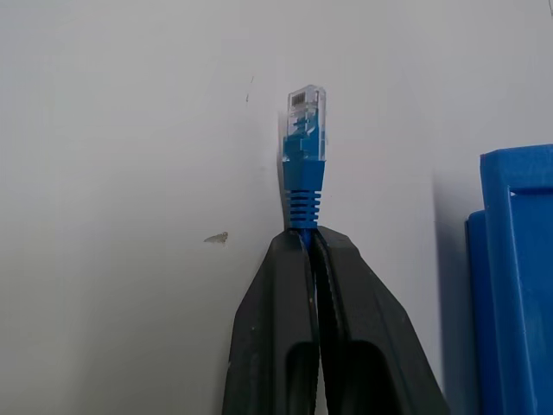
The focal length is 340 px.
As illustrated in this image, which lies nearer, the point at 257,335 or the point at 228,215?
the point at 257,335

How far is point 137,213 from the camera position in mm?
89

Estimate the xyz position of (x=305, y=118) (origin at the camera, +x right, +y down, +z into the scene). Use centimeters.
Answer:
(1.0, -2.4, 9.3)

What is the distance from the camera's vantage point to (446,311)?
120 millimetres

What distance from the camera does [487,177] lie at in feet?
0.337

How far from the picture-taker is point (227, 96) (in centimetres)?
10.9

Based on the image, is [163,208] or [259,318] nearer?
[259,318]

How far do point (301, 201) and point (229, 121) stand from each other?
0.037 meters

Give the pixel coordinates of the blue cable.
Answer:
[301,186]

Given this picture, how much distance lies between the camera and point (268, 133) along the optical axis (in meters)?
0.111

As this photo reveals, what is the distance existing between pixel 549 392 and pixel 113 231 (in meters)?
0.120

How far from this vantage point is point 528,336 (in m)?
0.092

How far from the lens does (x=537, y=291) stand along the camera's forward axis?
9.4 cm

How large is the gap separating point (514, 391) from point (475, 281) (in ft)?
0.137

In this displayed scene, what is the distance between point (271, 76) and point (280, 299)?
3.18 inches

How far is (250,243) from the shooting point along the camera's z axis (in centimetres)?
9.9

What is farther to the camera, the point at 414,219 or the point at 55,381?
the point at 414,219

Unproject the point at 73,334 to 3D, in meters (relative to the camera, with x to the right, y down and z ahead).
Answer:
(-0.045, 0.029, 0.078)
